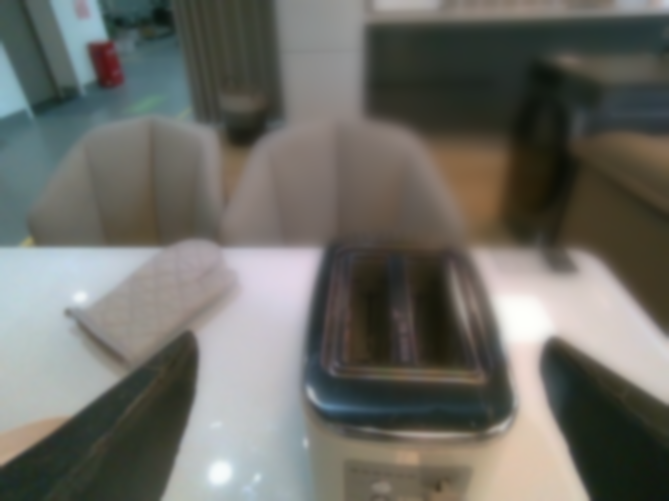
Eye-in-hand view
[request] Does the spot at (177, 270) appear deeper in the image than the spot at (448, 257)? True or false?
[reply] True
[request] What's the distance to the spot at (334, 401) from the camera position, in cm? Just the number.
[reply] 27.1
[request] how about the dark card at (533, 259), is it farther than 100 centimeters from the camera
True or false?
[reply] False
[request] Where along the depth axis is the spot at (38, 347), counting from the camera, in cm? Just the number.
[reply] 57.6
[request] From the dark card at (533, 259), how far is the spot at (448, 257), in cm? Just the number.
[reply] 40.5
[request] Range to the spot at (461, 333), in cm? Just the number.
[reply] 32.7
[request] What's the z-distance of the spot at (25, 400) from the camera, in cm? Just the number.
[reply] 50.3
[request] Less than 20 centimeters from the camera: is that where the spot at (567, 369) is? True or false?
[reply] True
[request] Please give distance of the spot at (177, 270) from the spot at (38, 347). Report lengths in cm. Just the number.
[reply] 21.3
